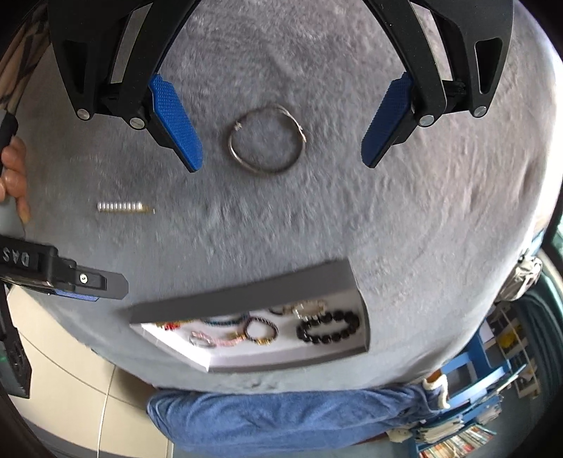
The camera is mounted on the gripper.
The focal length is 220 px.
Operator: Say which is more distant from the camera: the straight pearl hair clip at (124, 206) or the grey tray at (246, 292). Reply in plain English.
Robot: When the straight pearl hair clip at (124, 206) and the grey tray at (246, 292) are compared by camera distance, the farther is the grey tray.
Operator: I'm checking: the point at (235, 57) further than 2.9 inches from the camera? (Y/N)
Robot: Y
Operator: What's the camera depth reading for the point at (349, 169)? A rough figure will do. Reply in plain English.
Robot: In camera coordinates, the point at (349, 169) has a depth of 6 inches.
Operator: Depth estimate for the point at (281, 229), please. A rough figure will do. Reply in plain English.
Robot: The camera is separated from the point at (281, 229) by 7 inches.
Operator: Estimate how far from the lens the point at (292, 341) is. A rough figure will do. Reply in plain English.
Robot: The camera sees the point at (292, 341) at a depth of 12 inches.
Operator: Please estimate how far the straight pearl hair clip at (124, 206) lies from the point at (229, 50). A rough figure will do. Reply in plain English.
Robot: The straight-line distance between the straight pearl hair clip at (124, 206) and the point at (229, 50) is 6 inches.
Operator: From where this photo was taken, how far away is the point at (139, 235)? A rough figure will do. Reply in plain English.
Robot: The picture puts the point at (139, 235) at a depth of 7 inches.
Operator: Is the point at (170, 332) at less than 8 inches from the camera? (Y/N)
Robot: N
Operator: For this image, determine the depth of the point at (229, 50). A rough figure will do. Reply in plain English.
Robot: Measured from the camera, the point at (229, 50) is 4 inches away.
